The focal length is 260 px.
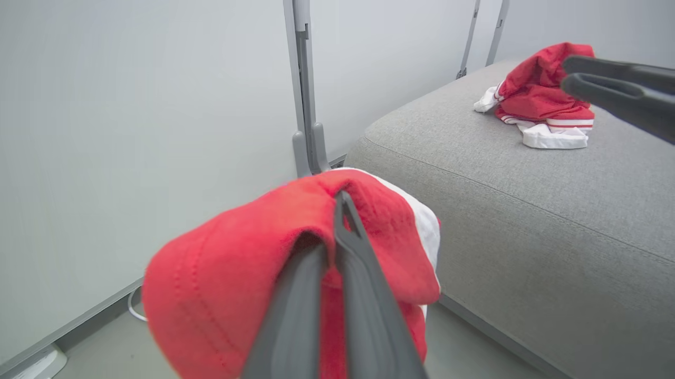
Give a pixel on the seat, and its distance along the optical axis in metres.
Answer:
(527, 211), 0.318 metres

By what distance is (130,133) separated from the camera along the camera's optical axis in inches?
17.27

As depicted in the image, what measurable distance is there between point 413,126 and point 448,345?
43.1 centimetres

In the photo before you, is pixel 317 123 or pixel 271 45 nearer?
pixel 271 45

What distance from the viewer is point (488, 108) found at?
0.454m

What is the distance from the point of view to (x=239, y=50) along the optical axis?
526 millimetres

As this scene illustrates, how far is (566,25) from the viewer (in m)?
0.998

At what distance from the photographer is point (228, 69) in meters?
0.523

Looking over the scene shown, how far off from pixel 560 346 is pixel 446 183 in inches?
10.37

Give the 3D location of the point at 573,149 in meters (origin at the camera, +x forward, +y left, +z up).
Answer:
(0.360, -0.340, 0.045)

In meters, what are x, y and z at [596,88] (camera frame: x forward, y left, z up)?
(0.162, -0.171, 0.062)

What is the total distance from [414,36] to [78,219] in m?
1.117

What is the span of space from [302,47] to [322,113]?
19.7 cm

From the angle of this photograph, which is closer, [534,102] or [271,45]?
[534,102]

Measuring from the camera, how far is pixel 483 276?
0.373 meters

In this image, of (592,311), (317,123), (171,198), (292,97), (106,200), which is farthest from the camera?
(317,123)

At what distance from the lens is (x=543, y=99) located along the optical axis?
37.7 centimetres

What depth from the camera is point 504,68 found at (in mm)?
761
